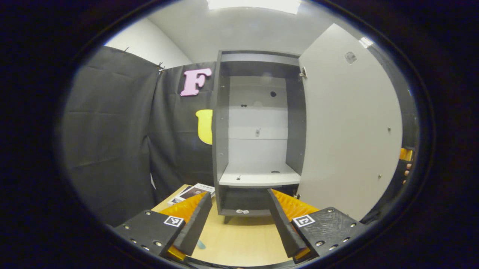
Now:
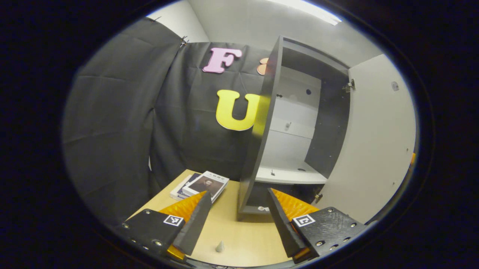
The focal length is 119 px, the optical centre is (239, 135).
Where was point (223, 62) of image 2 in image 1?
[196, 83]
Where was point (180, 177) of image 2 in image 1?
[178, 190]
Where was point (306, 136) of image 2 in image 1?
[281, 138]
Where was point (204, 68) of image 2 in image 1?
[181, 93]
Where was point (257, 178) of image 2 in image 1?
[222, 183]
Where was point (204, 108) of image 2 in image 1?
[187, 129]
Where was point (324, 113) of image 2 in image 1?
[291, 111]
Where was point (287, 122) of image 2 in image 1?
[256, 129]
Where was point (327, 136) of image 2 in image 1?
[296, 134]
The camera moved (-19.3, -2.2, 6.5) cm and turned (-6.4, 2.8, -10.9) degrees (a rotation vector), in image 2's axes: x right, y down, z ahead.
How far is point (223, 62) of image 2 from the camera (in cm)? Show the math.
In image 1: (196, 83)
Lens distortion: too large to triangulate
Depth by eye ≈ 82.4 cm
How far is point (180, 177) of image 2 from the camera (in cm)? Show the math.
In image 1: (178, 190)
Lens distortion: too large to triangulate
Depth by eye ≈ 76.3 cm
